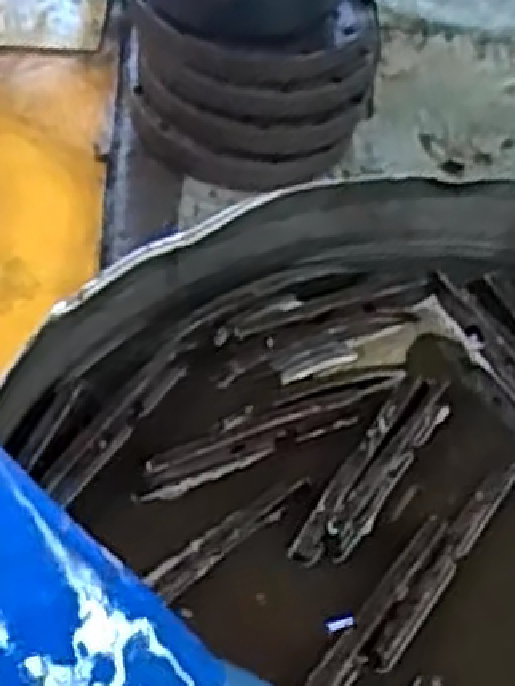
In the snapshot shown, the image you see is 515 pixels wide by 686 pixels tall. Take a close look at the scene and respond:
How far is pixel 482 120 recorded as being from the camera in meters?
1.404

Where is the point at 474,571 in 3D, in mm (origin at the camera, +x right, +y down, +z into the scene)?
(109, 115, 592)

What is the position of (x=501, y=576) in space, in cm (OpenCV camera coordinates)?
(12.2, 11.7, 59.0)

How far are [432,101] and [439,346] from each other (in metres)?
0.765

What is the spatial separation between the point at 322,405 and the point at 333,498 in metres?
0.068

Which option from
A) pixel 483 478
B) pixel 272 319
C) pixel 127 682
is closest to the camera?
pixel 127 682

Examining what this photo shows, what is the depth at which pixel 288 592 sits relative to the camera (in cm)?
57.0

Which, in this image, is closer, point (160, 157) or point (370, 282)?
point (370, 282)

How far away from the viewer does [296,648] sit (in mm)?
545

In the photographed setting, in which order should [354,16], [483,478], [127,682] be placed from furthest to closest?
[354,16]
[483,478]
[127,682]

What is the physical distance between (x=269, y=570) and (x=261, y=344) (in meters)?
0.145

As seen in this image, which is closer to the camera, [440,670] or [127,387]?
[440,670]

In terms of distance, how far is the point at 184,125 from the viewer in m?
1.287

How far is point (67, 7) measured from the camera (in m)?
1.556

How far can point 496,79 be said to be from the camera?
1.426 metres

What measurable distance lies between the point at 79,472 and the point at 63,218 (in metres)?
0.715

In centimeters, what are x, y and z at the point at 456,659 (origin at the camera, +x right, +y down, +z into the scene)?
(9.5, 15.2, 55.9)

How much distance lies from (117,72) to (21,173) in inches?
8.87

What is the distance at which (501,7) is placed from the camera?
1.631m

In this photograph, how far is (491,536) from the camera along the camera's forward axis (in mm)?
607

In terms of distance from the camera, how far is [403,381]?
26.13 inches

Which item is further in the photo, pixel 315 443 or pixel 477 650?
pixel 315 443

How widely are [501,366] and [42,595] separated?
380mm
